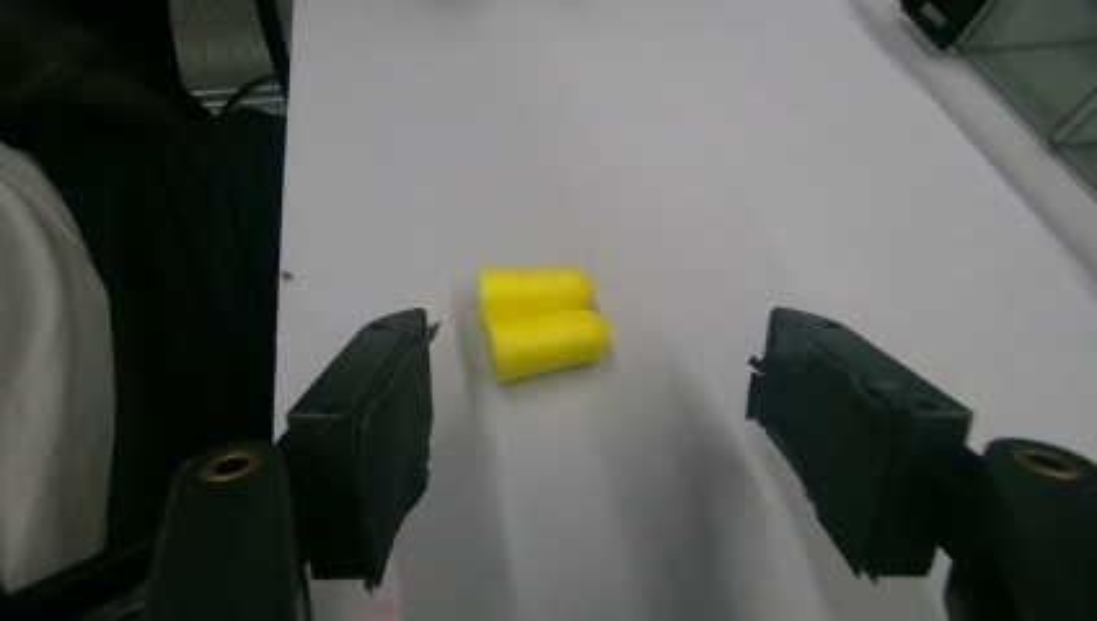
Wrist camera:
the yellow foam cylinder @ (542, 342) measured length:
0.9 inches
the yellow foam cylinder @ (542, 342) z-depth:
4.4 inches
width (the yellow foam cylinder @ (542, 342)):
0.4 inches
